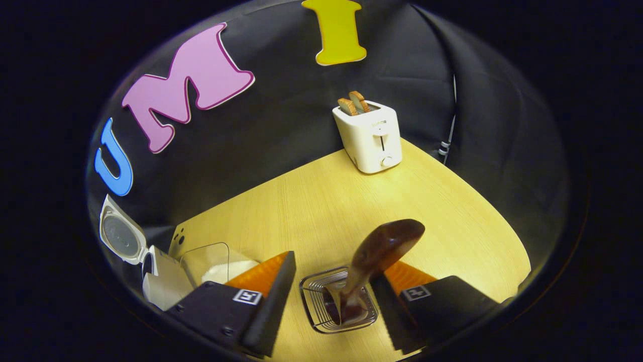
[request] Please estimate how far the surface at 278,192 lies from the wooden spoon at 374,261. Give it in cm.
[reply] 42.7 centimeters
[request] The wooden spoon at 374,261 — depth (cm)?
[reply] 7.4 centimeters
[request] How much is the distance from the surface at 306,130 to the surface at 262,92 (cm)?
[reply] 18.2 centimeters
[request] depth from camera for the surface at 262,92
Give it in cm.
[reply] 30.9 centimeters
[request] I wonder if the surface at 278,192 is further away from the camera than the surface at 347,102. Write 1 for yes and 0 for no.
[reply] 1
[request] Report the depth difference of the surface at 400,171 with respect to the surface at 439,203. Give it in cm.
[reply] 10.6 centimeters
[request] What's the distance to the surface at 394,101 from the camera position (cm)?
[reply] 42.5 centimeters
